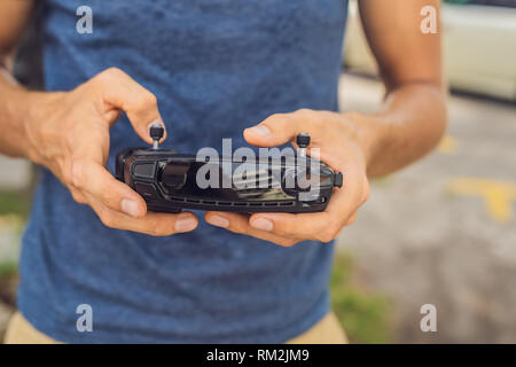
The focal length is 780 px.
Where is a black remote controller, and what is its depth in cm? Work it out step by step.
Position in the image: (226, 180)
Endpoints: (116, 173), (341, 185)
Size in the image = √((341 − 116)² + (185 − 173)²) = 225 px
True size ≈ 16.0 cm
Depth = focal length × true size ÷ size in the image = 780 × 16.0 ÷ 225 = 55.5 cm
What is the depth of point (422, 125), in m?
0.75
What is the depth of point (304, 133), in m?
0.56
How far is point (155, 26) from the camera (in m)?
0.65
